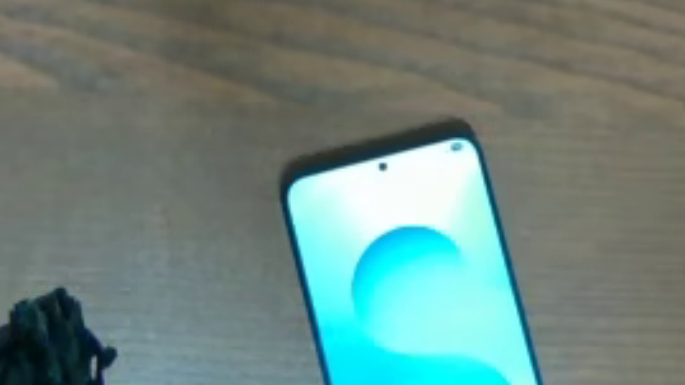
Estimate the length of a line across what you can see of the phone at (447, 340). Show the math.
Physical size ≈ 7.4 cm
Edge pixels: (324, 371), (524, 321)
Size in the image = √((524 - 324)² + (371 - 321)²) = 206 px
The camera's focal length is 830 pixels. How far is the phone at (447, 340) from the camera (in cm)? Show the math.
Depth = focal length · physical size / size in the image = 830 · 7.4 / 206 = 29.8 cm
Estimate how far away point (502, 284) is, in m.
0.304
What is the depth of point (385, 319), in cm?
29.2
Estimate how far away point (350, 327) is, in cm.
28.9
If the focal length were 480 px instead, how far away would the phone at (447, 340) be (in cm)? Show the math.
Depth = focal length · physical size / size in the image = 480 · 7.4 / 206 = 17.2 cm
